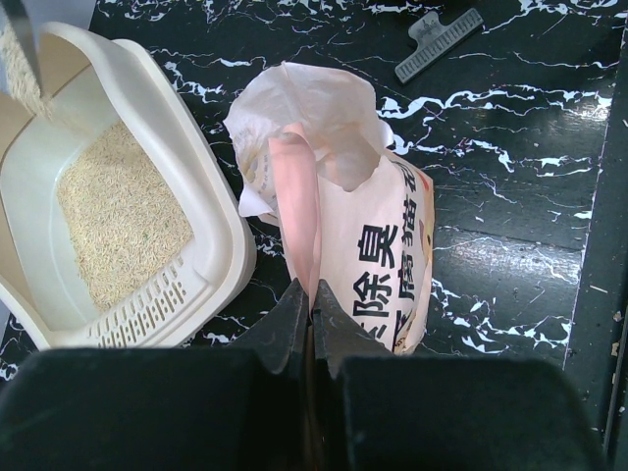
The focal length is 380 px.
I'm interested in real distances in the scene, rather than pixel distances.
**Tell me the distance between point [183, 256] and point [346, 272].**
Approximately 0.232 m

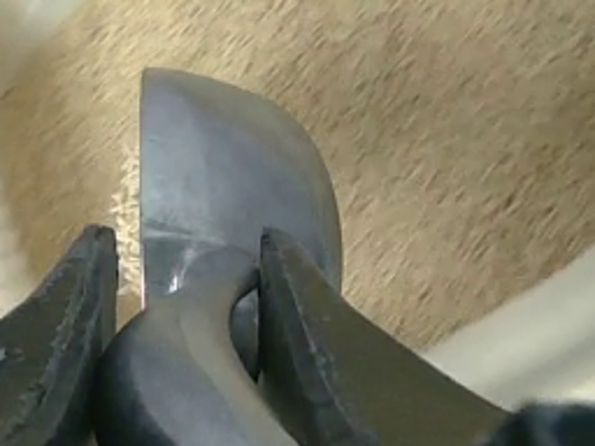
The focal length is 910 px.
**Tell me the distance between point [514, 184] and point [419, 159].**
Approximately 0.037 m

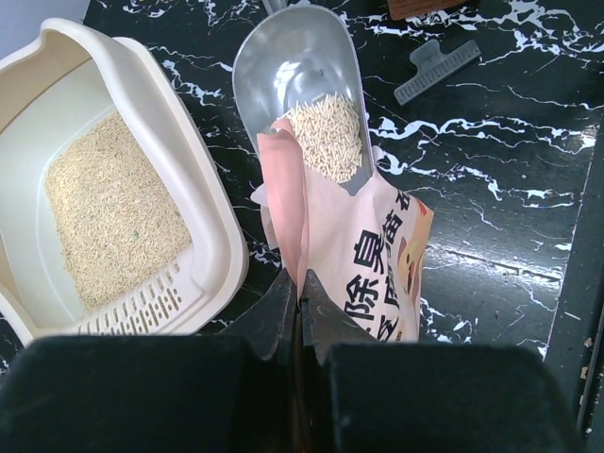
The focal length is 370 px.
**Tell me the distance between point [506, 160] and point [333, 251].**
Approximately 0.284 m

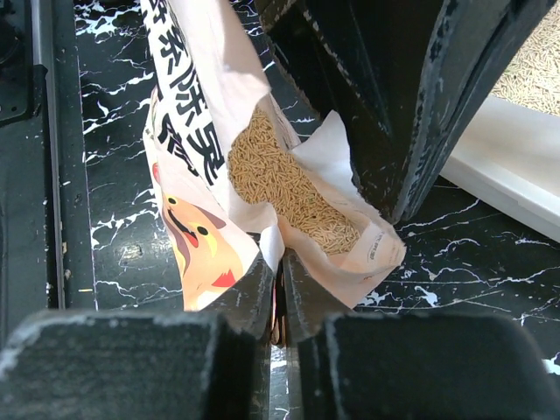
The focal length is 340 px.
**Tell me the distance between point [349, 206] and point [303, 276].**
Approximately 0.040 m

